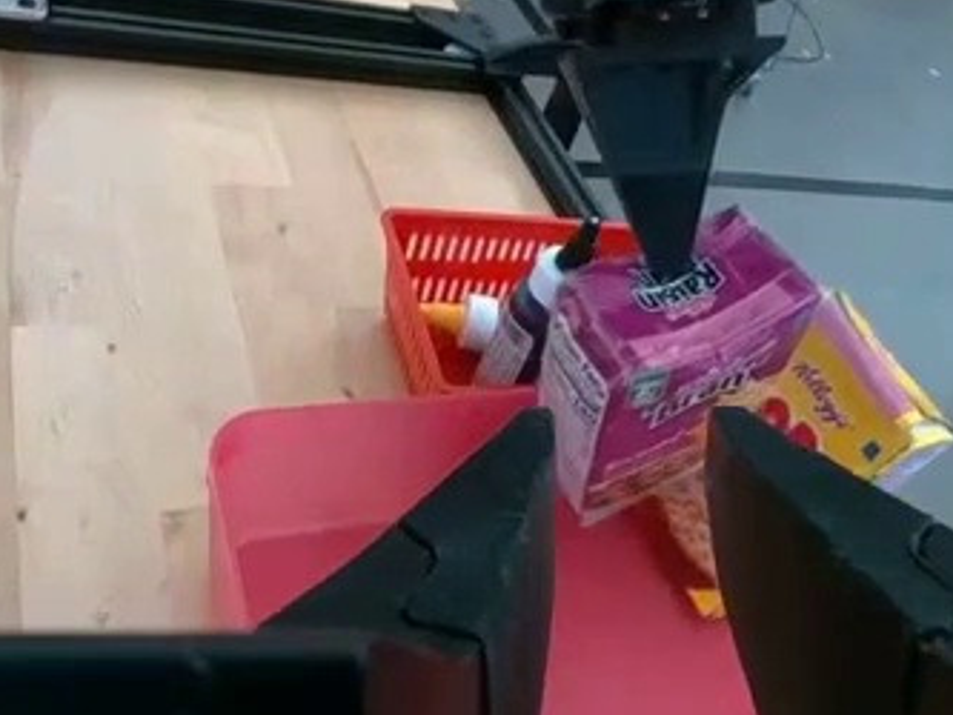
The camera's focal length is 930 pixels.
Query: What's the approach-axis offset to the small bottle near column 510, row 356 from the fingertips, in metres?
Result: 0.261 m
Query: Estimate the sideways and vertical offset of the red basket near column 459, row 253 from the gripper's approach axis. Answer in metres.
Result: left 0.049 m, down 0.090 m
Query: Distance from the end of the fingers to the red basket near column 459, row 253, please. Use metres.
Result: 0.351 m
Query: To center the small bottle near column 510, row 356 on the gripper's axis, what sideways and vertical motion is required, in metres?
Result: left 0.022 m, down 0.111 m
